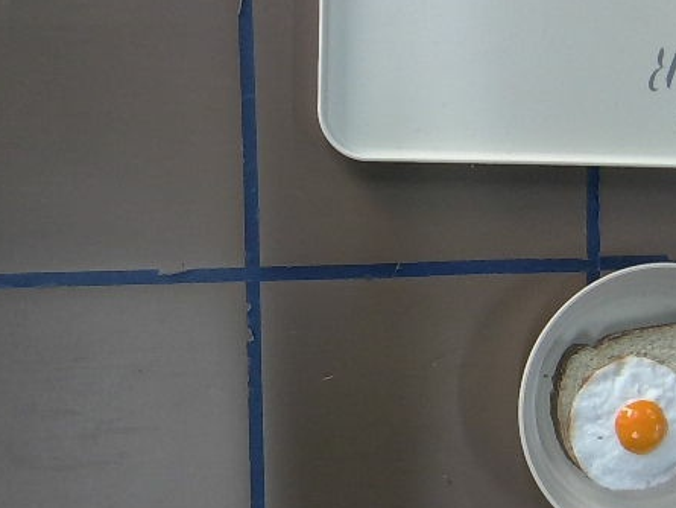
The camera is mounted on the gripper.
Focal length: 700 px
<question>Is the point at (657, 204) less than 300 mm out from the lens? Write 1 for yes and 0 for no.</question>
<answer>0</answer>
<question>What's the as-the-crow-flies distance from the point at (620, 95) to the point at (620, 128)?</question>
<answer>23 mm.</answer>
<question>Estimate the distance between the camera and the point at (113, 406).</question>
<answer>471 mm.</answer>
